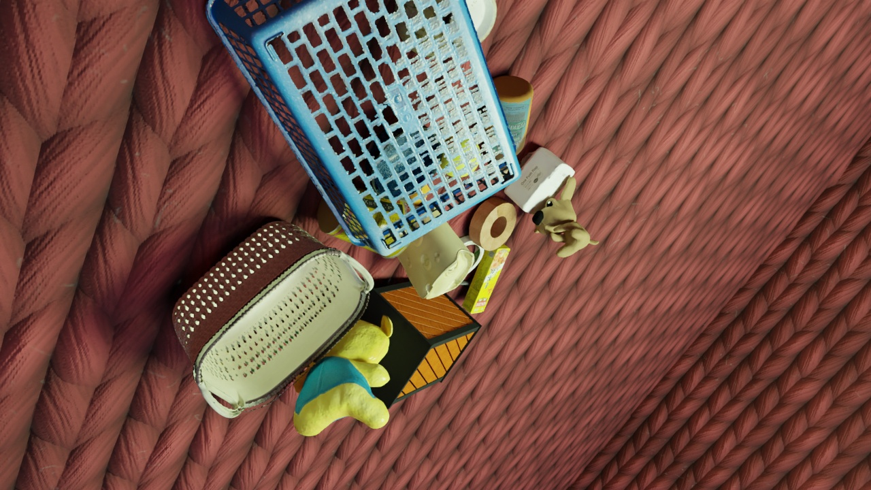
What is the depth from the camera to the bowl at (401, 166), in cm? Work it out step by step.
Opposite edges: (372, 157), (447, 157)
Physical span across the view ≈ 10.3 cm
Apparent span = 447 - 372 = 75 px
Focal length ≈ 620 px
Depth = focal length × physical span / apparent span = 620 × 10.3 / 75 = 85.1 cm
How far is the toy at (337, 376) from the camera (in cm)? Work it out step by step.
Opposite edges: (382, 316), (382, 427)
Physical span across the view ≈ 16.2 cm
Apparent span = 427 - 316 = 111 px
Depth = focal length × physical span / apparent span = 620 × 16.2 / 111 = 90.5 cm
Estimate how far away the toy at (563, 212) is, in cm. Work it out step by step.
Opposite edges: (569, 176), (594, 244)
Physical span across the view ≈ 12.8 cm
Apparent span = √((594 - 569)² + (244 - 176)²) = 72 px
Depth = focal length × physical span / apparent span = 620 × 12.8 / 72 = 110.2 cm
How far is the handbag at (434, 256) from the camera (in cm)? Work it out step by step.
Opposite edges: (414, 289), (481, 249)
Physical span across the view ≈ 12.3 cm
Apparent span = √((481 - 414)² + (289 - 249)²) = 78 px
Depth = focal length × physical span / apparent span = 620 × 12.3 / 78 = 97.8 cm
